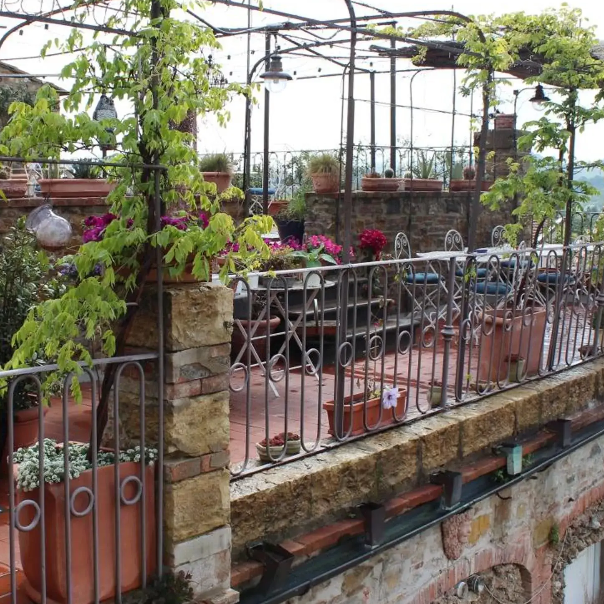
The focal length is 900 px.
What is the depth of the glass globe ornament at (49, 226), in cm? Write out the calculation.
Edge pixels: (32, 210), (66, 245)
Real size ≈ 28.9 cm
Apparent size = √((66 - 32)² + (245 - 210)²) = 49 px
Depth = focal length · real size / apparent size = 900 · 28.9 / 49 = 530.8 cm
